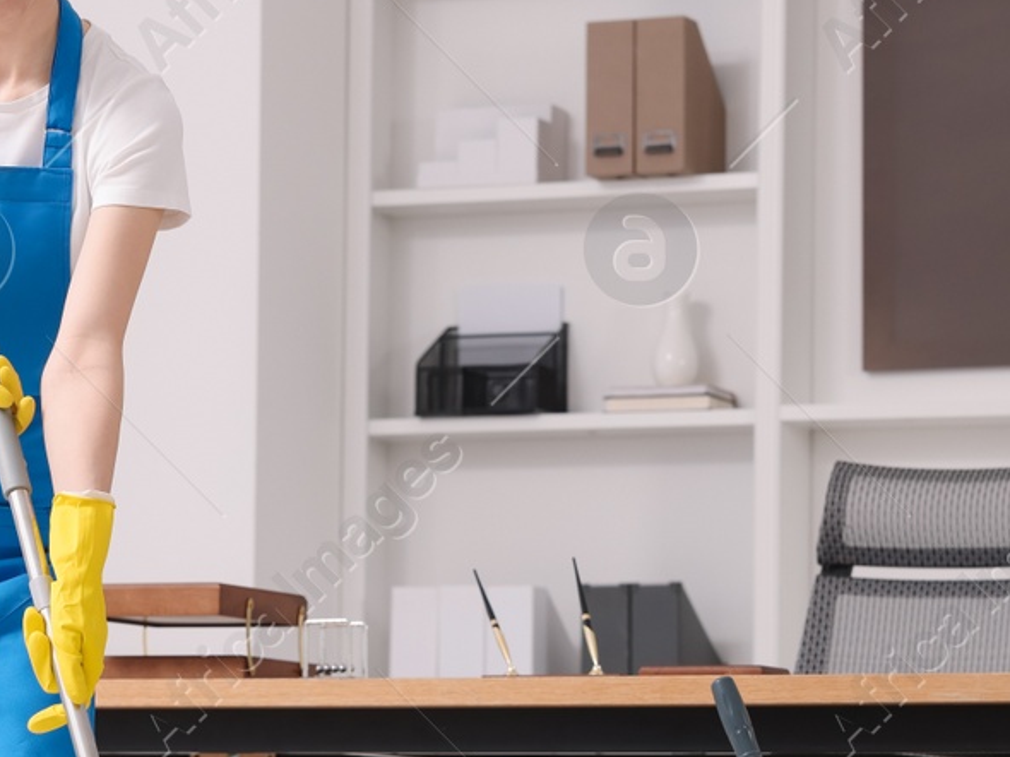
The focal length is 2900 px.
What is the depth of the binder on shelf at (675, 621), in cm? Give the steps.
Opposite edges: (632, 661), (721, 661)
Actual span ≈ 15.0 cm
Apparent span = 721 − 632 = 89 px
Depth = focal length × actual span / apparent span = 2900 × 15.0 / 89 = 488.8 cm
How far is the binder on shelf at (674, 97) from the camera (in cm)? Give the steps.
Opposite edges: (676, 16), (678, 175)
Actual span ≈ 27.3 cm
Apparent span = √((678 − 676)² + (175 − 16)²) = 159 px
Depth = focal length × actual span / apparent span = 2900 × 27.3 / 159 = 497.9 cm
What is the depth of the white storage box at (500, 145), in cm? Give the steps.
Opposite edges: (416, 167), (567, 163)
Actual span ≈ 27.0 cm
Apparent span = √((567 − 416)² + (167 − 163)²) = 151 px
Depth = focal length × actual span / apparent span = 2900 × 27.0 / 151 = 518.5 cm
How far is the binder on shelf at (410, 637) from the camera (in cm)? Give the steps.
Opposite edges: (415, 586), (414, 677)
Actual span ≈ 15.6 cm
Apparent span = √((415 − 414)² + (677 − 586)²) = 91 px
Depth = focal length × actual span / apparent span = 2900 × 15.6 / 91 = 497.1 cm
